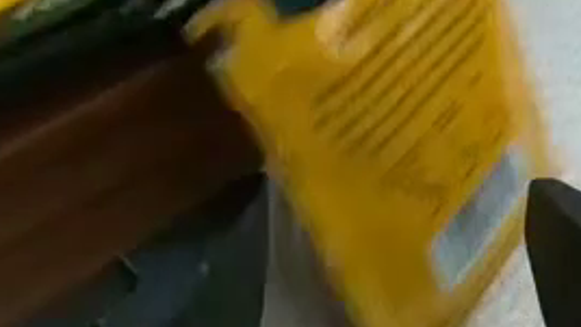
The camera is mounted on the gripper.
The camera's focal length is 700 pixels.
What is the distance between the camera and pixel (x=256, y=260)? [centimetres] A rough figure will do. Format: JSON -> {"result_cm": 10}
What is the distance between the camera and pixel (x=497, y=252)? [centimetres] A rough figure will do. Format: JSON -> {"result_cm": 13}
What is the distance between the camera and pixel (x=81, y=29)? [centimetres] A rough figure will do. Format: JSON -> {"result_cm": 9}
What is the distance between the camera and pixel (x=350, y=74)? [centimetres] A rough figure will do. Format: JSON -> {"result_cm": 10}
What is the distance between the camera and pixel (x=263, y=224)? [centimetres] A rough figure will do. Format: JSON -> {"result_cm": 10}
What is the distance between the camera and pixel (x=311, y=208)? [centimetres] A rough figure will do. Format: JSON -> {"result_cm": 10}
